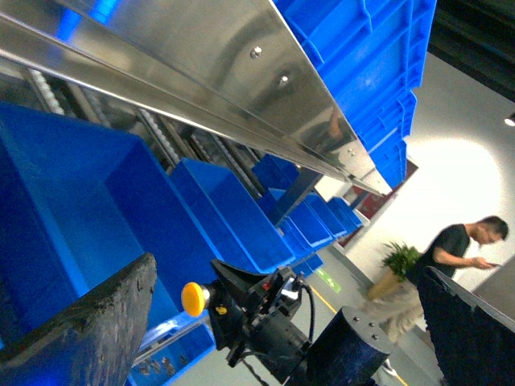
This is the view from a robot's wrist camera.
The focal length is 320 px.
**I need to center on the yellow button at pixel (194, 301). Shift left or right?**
left

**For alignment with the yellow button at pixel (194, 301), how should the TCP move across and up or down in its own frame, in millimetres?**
left 79, down 212

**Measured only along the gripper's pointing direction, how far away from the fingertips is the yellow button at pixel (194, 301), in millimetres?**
176

